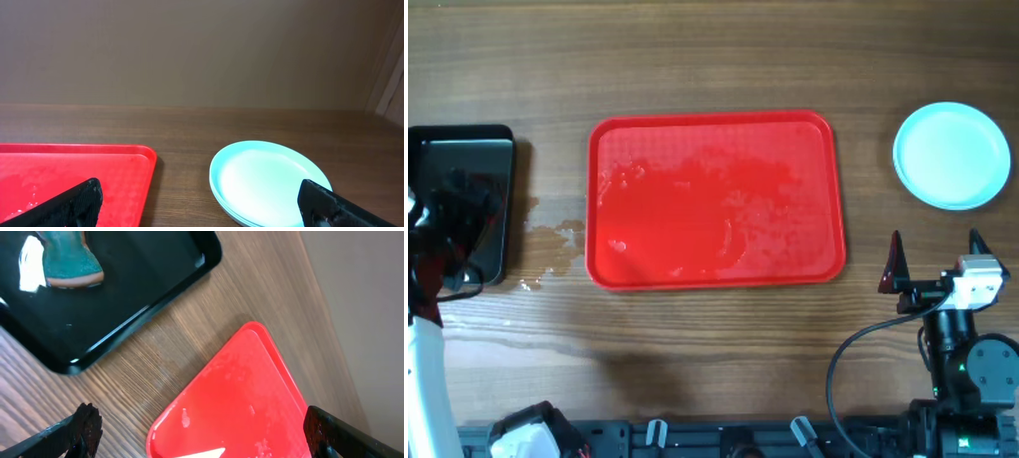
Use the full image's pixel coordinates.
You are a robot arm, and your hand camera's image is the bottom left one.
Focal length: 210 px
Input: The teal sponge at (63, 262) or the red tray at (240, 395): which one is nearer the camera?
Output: the teal sponge
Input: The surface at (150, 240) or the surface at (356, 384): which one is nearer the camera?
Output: the surface at (150, 240)
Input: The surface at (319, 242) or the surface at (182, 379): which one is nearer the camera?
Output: the surface at (182, 379)
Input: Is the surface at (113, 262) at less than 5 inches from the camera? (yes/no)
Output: no
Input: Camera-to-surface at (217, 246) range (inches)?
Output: 11.6 inches
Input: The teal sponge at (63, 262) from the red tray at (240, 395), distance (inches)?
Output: 13.0 inches
